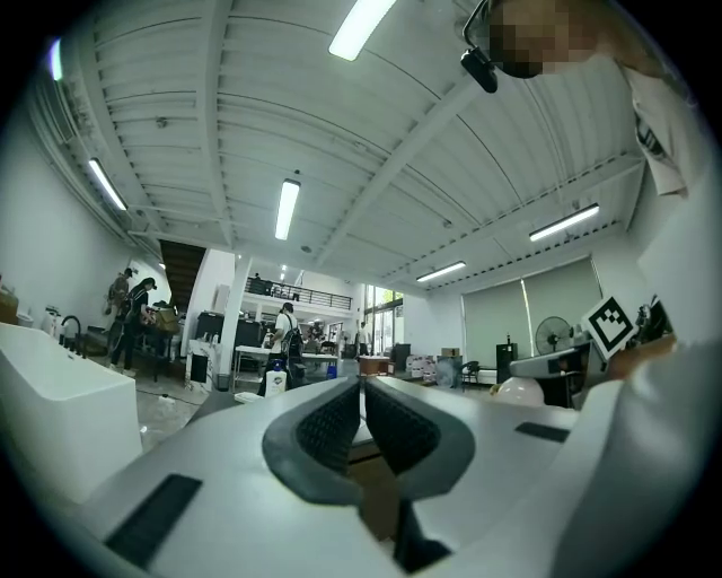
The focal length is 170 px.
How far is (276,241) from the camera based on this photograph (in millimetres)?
3330

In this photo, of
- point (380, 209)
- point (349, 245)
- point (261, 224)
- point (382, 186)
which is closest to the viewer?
point (382, 186)

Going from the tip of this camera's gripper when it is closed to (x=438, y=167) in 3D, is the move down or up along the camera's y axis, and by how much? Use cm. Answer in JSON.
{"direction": "up", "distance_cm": 149.1}

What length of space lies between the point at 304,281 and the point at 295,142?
192.64 inches

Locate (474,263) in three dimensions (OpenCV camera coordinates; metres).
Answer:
(2.808, -0.680, 3.722)

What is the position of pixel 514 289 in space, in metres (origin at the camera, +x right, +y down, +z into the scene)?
(4.217, -0.043, 3.717)

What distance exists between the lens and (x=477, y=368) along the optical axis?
4029 millimetres

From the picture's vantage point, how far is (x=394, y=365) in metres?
3.922

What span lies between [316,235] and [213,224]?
217.0cm

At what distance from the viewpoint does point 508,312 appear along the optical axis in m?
3.813

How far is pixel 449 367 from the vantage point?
13.355 feet

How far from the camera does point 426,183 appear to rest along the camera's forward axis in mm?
1869

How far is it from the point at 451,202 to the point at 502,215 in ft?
3.103

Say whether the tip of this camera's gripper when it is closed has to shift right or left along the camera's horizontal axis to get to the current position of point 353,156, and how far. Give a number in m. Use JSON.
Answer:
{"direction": "left", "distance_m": 0.082}

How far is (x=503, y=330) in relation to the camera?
12.613 ft

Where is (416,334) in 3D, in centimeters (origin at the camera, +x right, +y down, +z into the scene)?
(197.7, 152.9, 570.9)

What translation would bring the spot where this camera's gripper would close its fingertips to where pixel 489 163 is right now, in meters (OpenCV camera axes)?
(1.467, -1.524, 1.291)

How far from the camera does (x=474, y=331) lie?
4498 mm

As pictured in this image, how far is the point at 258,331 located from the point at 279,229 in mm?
2265

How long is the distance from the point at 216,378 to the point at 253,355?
848 mm

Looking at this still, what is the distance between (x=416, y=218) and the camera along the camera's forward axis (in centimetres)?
250.8

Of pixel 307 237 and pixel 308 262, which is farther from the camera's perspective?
pixel 308 262

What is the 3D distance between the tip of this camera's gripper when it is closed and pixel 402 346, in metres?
5.811

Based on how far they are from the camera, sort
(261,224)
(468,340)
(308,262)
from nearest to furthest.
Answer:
(261,224) → (308,262) → (468,340)

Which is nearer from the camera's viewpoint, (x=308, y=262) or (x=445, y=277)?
(x=308, y=262)

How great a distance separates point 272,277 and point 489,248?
6773 mm

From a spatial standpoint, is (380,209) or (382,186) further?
(380,209)
